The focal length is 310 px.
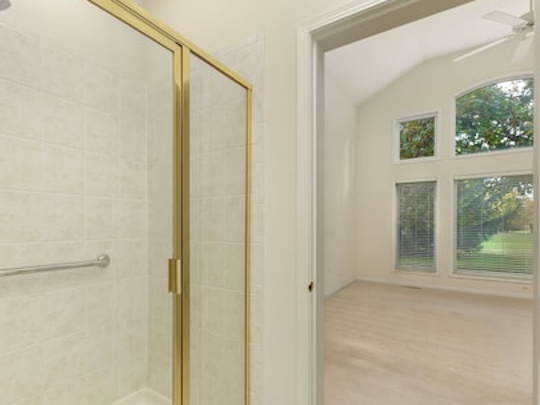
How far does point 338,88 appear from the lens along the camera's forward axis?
5.49 metres

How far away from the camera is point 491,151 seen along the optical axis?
17.9 feet

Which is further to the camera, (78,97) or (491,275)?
(491,275)

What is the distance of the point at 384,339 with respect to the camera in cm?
320

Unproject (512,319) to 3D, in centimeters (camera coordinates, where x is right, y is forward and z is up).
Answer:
(293, 388, -145)

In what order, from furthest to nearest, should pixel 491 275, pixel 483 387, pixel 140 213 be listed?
pixel 491 275 > pixel 483 387 > pixel 140 213

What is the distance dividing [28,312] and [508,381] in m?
3.23

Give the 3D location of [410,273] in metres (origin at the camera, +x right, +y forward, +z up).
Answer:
(2.57, 5.91, -1.37)

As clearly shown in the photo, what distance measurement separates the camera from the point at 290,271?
144cm

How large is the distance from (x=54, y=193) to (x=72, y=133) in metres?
0.34

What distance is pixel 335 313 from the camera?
4082 mm

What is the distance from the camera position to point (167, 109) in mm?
1568

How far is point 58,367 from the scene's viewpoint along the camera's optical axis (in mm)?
1519

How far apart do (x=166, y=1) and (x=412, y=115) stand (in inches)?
204

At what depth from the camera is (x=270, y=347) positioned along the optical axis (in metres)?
1.46

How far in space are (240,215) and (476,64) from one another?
574cm

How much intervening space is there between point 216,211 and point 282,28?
91 centimetres

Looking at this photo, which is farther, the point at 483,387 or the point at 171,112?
the point at 483,387

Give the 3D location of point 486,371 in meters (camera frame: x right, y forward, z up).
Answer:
(1.73, 2.52, -1.38)

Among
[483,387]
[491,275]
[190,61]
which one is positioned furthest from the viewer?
[491,275]

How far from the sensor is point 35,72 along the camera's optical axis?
1564 millimetres

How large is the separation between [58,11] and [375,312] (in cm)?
426
